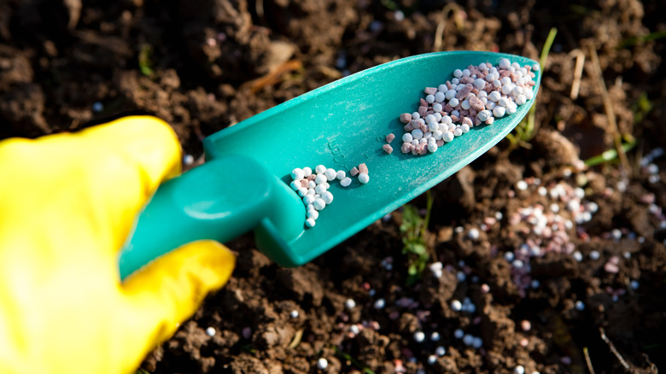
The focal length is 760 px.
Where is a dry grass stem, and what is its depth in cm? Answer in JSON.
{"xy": [577, 73], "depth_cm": 44.7}
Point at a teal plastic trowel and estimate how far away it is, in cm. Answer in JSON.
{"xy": [310, 143], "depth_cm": 36.0}
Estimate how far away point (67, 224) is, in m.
0.287
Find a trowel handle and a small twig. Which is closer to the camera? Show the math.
Trowel handle: pixel (207, 210), depth ~ 30.8 cm
Small twig: pixel (609, 109), depth ~ 44.3 cm
Compare the depths: 30.8 < 44.3
Closer: trowel handle
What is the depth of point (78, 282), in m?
0.282
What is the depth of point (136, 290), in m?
0.311
